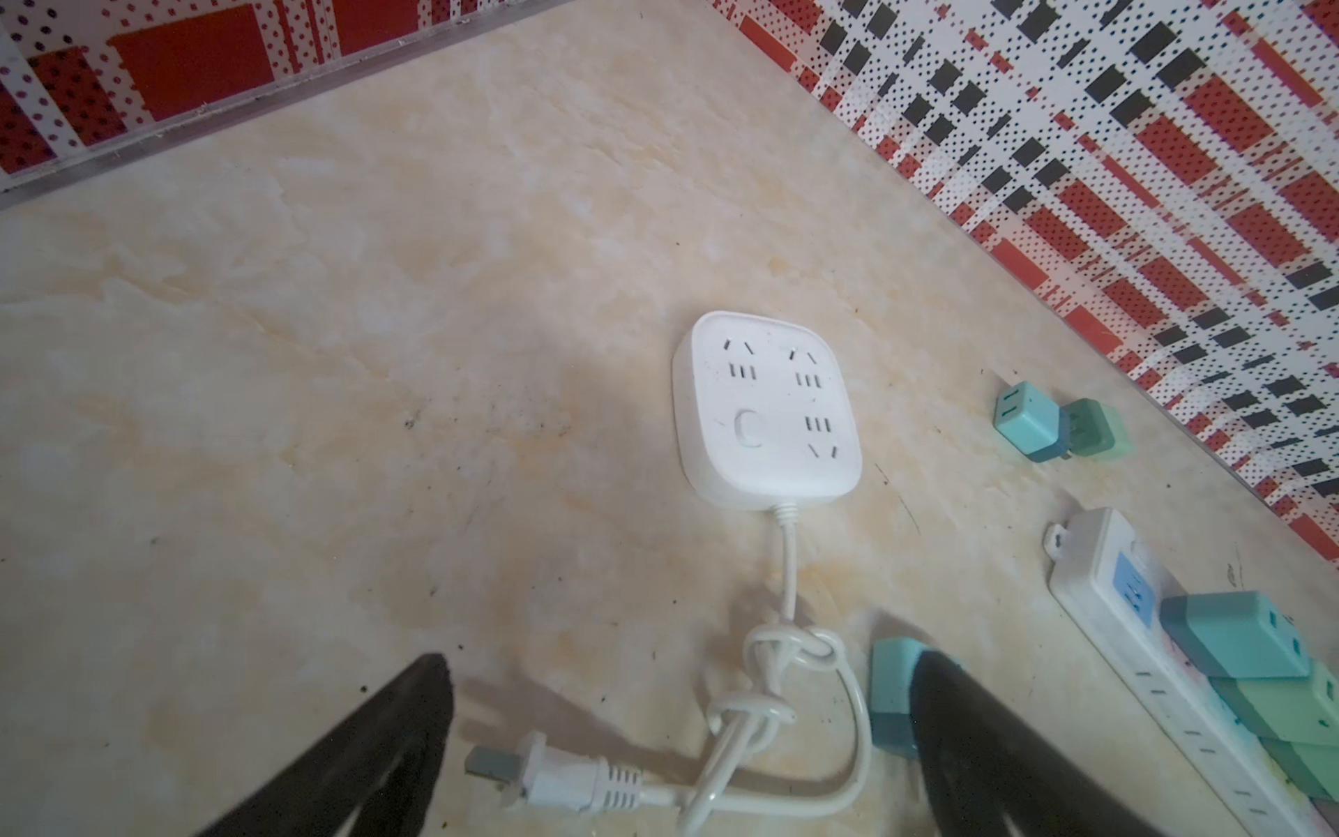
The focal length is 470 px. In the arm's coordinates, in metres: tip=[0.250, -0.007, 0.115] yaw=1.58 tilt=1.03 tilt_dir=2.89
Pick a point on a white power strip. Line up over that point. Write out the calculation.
White power strip: at (1109, 582)
Going straight down, the gripper lands at: (563, 690)
Offset right in the image: about 0.329 m
Offset up in the image: about 0.053 m
Image right, in the arm's axes = (cos(yaw), sin(yaw)) = (cos(1.58), sin(1.58)) = (-0.009, 1.000)
Image up, in the arm's axes = (-sin(yaw), cos(yaw)) = (-1.000, -0.009)
Move = offset right * image right + offset up * image up = 0.329 * (-0.009, 1.000) + 0.053 * (-1.000, -0.009) = (-0.056, 0.329) m
New position = tip + move = (0.250, -0.007) + (-0.056, 0.329) = (0.194, 0.322) m
Distance to move = sqrt((-0.056)^2 + 0.329^2) = 0.334 m
Lined up before moving (within 0.02 m)? 0.334 >= 0.02, so no
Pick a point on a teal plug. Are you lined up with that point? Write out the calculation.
Teal plug: at (1025, 411)
Going straight down, the gripper lands at: (563, 690)
Offset right in the image: about 0.314 m
Offset up in the image: about 0.167 m
Image right, in the arm's axes = (cos(yaw), sin(yaw)) = (cos(1.58), sin(1.58)) = (-0.009, 1.000)
Image up, in the arm's axes = (-sin(yaw), cos(yaw)) = (-1.000, -0.009)
Move = offset right * image right + offset up * image up = 0.314 * (-0.009, 1.000) + 0.167 * (-1.000, -0.009) = (-0.170, 0.312) m
New position = tip + move = (0.250, -0.007) + (-0.170, 0.312) = (0.080, 0.305) m
Distance to move = sqrt((-0.170)^2 + 0.312^2) = 0.355 m
Lined up (within 0.02 m)? 0.355 >= 0.02, so no
